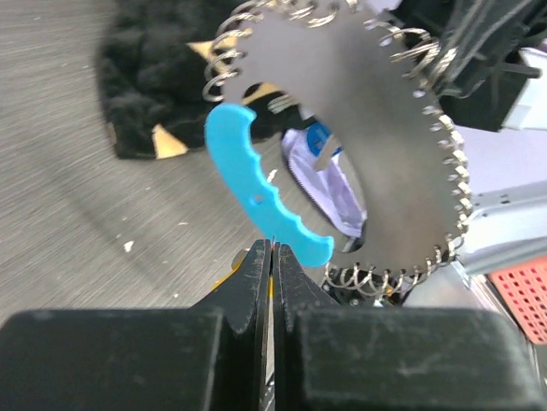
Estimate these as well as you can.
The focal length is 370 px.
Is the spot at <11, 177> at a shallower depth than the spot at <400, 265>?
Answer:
no
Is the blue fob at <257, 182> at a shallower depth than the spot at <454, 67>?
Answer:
no
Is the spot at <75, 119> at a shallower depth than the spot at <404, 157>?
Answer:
no
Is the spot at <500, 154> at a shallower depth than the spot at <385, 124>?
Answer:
no
